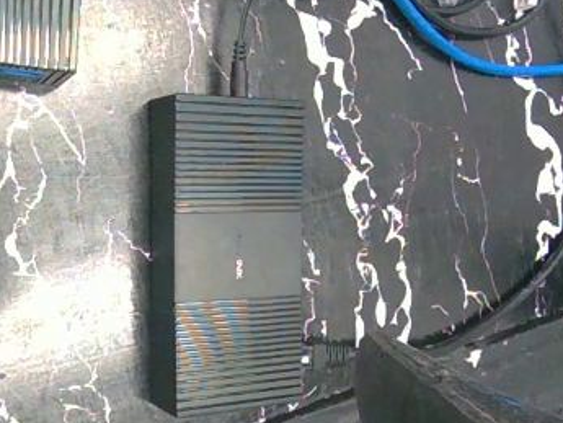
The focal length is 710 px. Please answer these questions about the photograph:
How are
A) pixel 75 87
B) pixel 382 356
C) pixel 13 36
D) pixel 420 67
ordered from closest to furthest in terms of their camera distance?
pixel 382 356
pixel 13 36
pixel 75 87
pixel 420 67

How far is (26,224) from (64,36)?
0.259 ft

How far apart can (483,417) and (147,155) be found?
24.1 centimetres

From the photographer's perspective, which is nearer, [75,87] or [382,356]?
[382,356]

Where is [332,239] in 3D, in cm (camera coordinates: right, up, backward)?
(2.4, -1.5, -37.2)

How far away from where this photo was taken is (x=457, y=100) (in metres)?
0.416

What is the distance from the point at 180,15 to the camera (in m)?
0.324

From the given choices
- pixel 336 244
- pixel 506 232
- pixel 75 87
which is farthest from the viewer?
pixel 506 232

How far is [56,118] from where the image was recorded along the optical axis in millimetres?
294

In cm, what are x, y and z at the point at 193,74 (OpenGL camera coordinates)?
(-4.2, 6.3, -32.8)

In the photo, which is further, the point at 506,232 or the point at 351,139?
the point at 506,232

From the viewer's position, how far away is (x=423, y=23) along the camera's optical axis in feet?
1.278

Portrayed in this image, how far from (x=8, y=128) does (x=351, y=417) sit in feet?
0.769

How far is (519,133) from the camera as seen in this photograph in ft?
1.448

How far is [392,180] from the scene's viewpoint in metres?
0.392

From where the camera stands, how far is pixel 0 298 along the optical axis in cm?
28.1

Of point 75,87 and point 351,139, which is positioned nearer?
point 75,87

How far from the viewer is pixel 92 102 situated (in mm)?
303

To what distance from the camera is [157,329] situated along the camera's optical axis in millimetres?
311

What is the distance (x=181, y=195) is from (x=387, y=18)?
160mm

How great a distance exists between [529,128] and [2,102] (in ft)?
1.000

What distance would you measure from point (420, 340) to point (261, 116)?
0.166 m

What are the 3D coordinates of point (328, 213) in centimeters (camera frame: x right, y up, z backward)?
(2.2, -0.1, -37.0)
